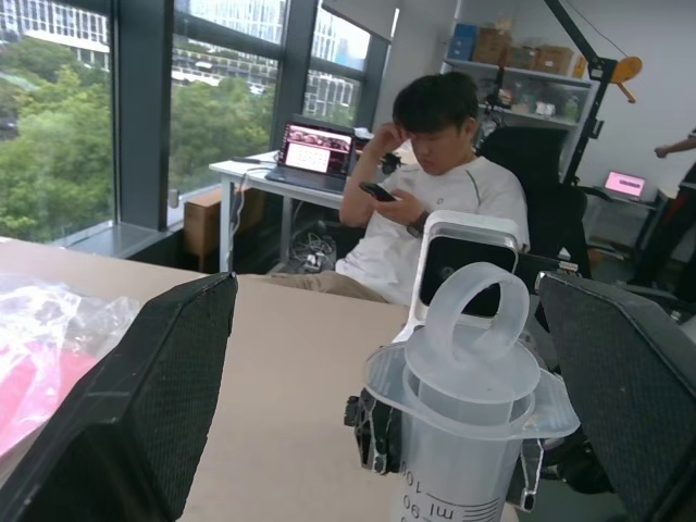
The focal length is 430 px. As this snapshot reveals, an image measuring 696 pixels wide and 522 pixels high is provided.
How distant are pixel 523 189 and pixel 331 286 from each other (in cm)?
55.8

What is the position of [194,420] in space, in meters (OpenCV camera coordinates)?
(-0.027, 0.028, 0.074)

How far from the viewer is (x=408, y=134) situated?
105.2 centimetres

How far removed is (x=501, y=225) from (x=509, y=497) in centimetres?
12.0

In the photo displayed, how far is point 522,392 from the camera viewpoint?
12.1 centimetres

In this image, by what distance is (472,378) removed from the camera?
0.414 ft

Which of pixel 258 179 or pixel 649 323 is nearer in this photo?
pixel 649 323

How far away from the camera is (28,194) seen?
1.219 metres

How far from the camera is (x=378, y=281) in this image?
3.419 ft

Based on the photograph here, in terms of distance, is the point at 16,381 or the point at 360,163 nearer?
the point at 16,381

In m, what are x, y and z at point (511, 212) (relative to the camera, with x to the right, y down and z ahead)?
(0.392, -0.116, 1.038)

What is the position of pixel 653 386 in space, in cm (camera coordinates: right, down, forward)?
(4.6, 1.9, 6.5)

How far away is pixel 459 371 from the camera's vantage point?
13.0 cm

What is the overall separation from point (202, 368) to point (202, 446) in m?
0.014

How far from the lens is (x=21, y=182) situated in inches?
46.96

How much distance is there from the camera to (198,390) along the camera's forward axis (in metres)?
0.077

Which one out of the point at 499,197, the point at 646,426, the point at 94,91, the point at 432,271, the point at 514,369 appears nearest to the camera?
the point at 646,426

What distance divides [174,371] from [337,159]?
1636 mm

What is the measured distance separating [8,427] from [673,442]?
0.445 metres

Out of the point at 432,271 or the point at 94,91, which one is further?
the point at 94,91

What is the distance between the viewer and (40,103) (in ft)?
3.913

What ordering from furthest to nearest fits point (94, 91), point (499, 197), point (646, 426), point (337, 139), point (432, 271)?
point (337, 139)
point (94, 91)
point (499, 197)
point (432, 271)
point (646, 426)
